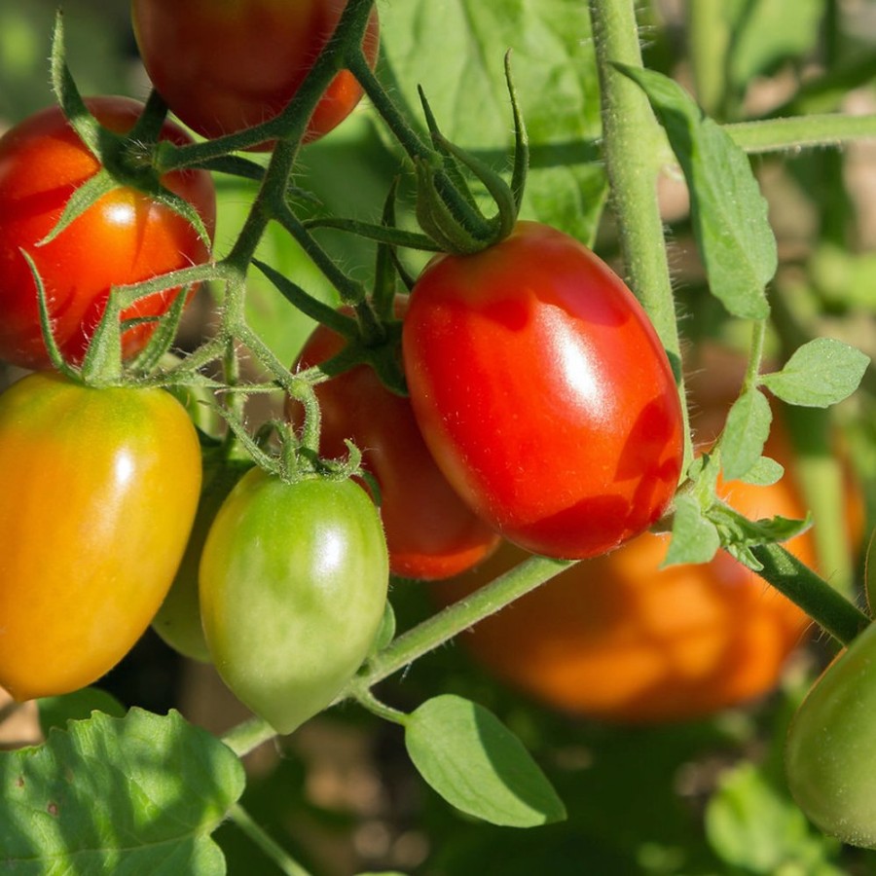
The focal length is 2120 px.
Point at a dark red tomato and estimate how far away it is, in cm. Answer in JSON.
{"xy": [543, 394], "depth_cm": 33.8}
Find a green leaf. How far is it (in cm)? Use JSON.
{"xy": [717, 198], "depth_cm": 30.3}
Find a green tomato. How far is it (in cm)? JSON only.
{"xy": [293, 593], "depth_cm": 34.4}
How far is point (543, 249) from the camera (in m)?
0.341
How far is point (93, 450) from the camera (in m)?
0.347
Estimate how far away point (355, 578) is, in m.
0.346
